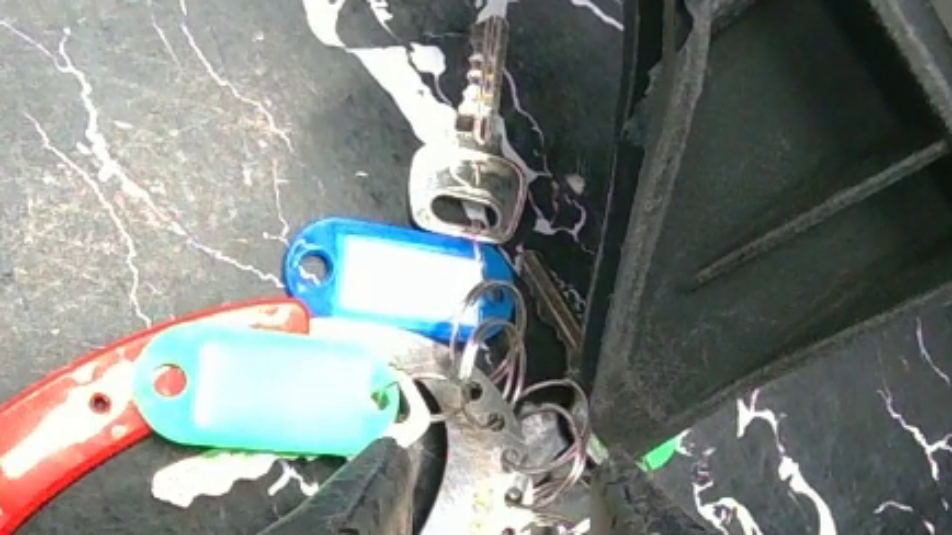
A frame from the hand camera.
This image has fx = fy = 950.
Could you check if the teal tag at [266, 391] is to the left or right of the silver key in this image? left
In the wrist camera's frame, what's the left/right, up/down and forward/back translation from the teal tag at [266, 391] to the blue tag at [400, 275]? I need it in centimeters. right by 2.2 centimetres, then up by 2.3 centimetres, then forward by 2.2 centimetres
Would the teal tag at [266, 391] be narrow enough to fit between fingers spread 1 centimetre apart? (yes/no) no
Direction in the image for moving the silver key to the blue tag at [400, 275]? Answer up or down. down
